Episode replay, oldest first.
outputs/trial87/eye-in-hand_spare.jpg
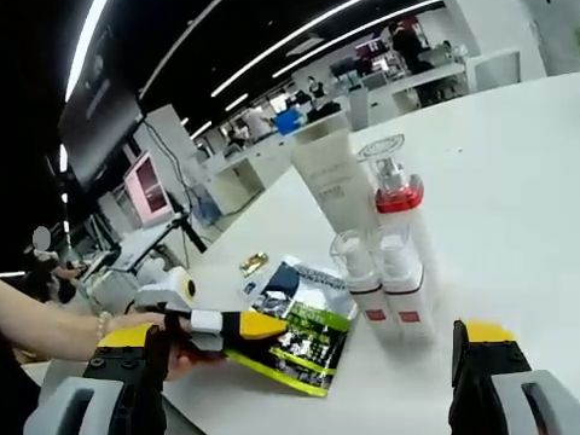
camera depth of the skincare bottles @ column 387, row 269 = 16.0 centimeters
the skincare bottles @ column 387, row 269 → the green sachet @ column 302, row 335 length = 13.7 centimeters
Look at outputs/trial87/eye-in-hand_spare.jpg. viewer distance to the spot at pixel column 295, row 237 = 52.3 centimeters
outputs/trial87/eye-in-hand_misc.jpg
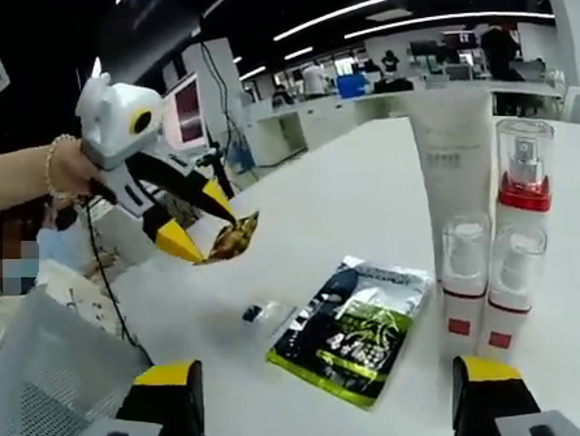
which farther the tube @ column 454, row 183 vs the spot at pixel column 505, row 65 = The spot at pixel column 505, row 65
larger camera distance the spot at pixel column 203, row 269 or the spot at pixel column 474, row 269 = The spot at pixel column 203, row 269
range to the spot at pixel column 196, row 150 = 78.1 centimeters
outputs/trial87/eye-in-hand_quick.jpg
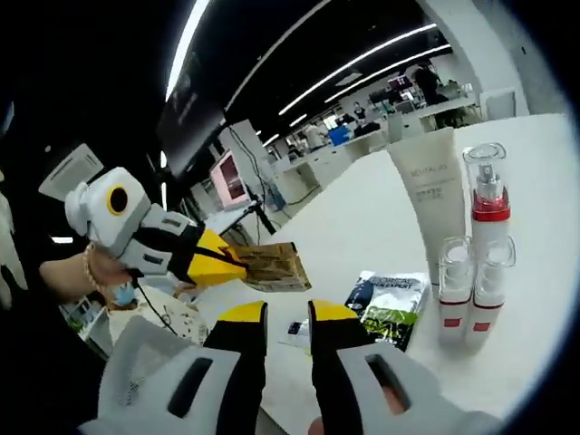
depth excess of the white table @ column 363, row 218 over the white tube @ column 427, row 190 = 33.6 centimeters
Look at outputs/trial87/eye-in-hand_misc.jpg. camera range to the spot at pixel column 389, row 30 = 426.9 centimeters
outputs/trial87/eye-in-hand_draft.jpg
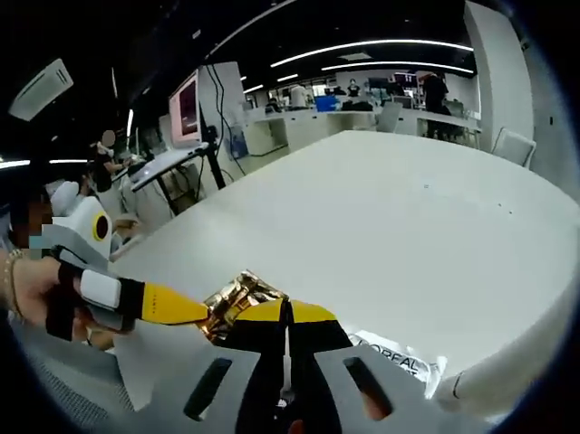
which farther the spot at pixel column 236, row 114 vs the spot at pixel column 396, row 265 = The spot at pixel column 236, row 114
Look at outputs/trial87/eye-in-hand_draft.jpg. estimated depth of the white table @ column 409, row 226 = 25.1 centimeters
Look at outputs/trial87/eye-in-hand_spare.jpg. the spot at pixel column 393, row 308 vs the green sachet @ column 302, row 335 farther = The green sachet @ column 302, row 335
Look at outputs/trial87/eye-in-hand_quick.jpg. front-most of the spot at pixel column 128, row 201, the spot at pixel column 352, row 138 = The spot at pixel column 128, row 201
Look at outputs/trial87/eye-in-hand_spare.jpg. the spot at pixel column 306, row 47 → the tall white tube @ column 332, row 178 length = 524.3 centimeters
